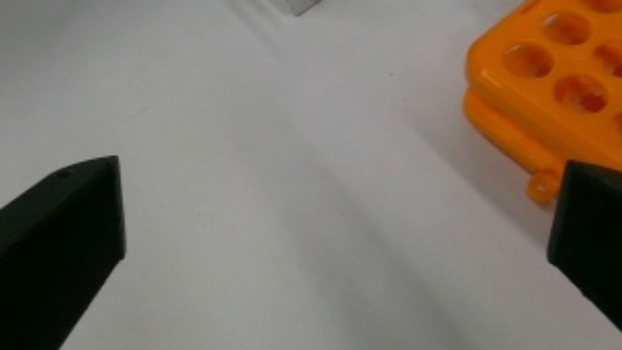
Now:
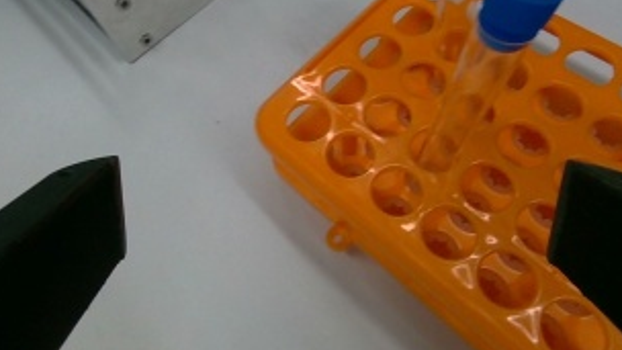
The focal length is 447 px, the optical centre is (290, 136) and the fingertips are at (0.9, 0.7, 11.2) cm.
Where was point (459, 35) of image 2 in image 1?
out of view
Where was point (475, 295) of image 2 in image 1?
out of view
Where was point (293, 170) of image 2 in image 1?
[503, 113]
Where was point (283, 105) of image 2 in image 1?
[497, 44]
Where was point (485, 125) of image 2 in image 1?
out of view
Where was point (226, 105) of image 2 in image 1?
[399, 59]
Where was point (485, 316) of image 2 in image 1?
out of view
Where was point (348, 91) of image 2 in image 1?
[571, 33]
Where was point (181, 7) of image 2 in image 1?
out of view
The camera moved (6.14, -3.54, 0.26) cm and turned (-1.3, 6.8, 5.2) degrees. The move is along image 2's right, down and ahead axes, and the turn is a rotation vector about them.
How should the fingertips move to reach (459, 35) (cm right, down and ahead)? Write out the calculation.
In image 1: out of view, so can't triangulate
Depth ≈ 18.8 cm
Right of the camera = (x - centre x) · depth / focal length = (459 - 290) · 18.8 / 447 = 7.1 cm
Down from the camera = (y - centre y) · depth / focal length = (35 - 136) · 18.8 / 447 = -4.2 cm
From the fingertips = (right, down, depth) - fingertips = (7.1, -4.2, 18.8) - (0.9, 0.7, 11.2) = (6.2, -4.9, 7.6) cm
Would the fingertips close on that exact spot? no
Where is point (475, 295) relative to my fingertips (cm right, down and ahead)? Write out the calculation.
In image 1: out of view, so can't triangulate
Depth ≈ 14.1 cm
Right of the camera = (x - centre x) · depth / focal length = (475 - 290) · 14.1 / 447 = 5.8 cm
Down from the camera = (y - centre y) · depth / focal length = (295 - 136) · 14.1 / 447 = 5.0 cm
From the fingertips = (right, down, depth) - fingertips = (5.8, 5.0, 14.1) - (0.9, 0.7, 11.2) = (4.9, 4.3, 2.9) cm
Would the fingertips close on that exact spot? no
